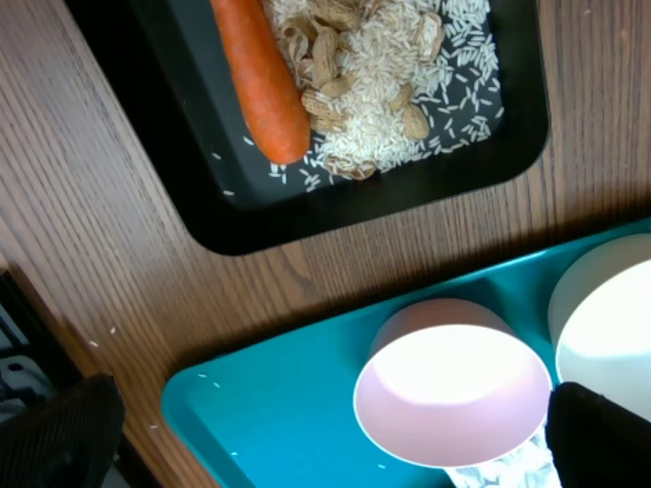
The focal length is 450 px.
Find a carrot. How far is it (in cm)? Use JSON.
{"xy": [268, 94], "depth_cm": 21.6}
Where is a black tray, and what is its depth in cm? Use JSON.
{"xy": [148, 26], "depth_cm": 22.7}
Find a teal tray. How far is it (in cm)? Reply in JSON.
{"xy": [259, 404], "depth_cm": 34.9}
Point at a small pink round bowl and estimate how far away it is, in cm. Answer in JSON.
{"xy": [452, 390], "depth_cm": 32.4}
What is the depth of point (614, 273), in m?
0.24
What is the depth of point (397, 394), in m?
0.32
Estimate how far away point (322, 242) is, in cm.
28.4
